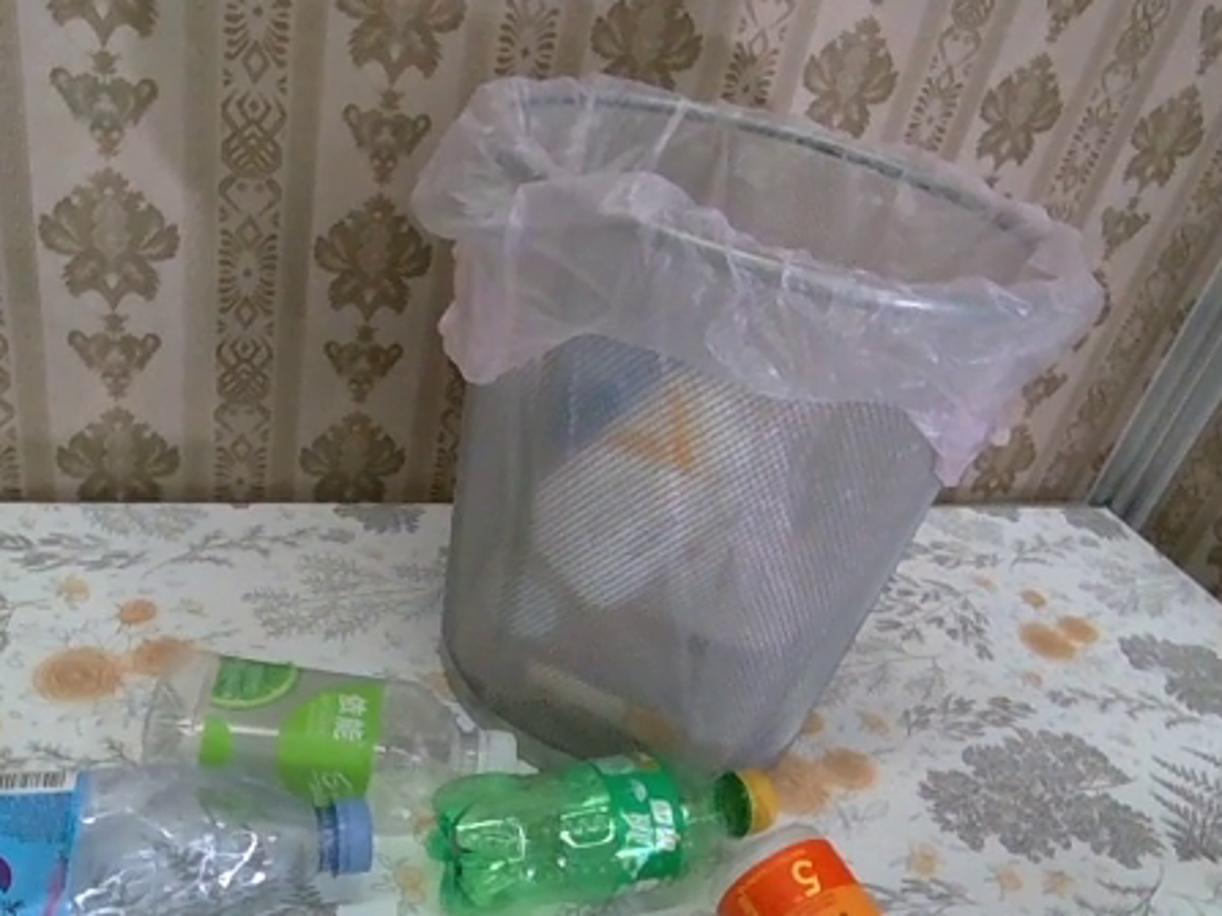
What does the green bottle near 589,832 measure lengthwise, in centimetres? roughly 15.7 centimetres
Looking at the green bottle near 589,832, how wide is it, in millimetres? roughly 58 millimetres
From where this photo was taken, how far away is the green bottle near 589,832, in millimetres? roughly 446 millimetres
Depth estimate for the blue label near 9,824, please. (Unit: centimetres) roughly 39.4 centimetres
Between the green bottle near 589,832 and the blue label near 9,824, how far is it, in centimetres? roughly 22.3 centimetres
